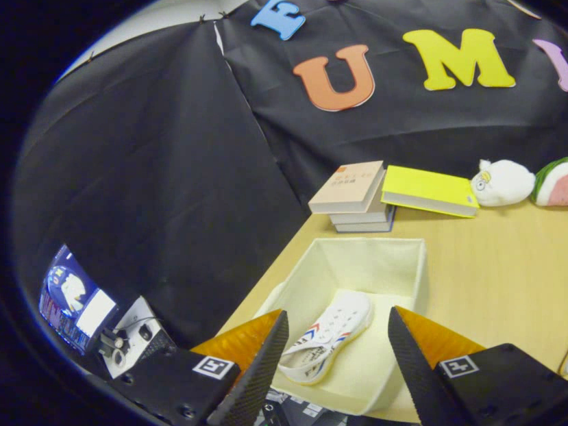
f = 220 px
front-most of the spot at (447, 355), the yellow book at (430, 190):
The spot at (447, 355)
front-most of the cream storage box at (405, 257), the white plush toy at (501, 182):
The cream storage box
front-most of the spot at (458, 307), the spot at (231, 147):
The spot at (458, 307)
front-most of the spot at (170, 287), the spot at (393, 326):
The spot at (393, 326)
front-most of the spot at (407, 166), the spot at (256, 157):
The spot at (407, 166)
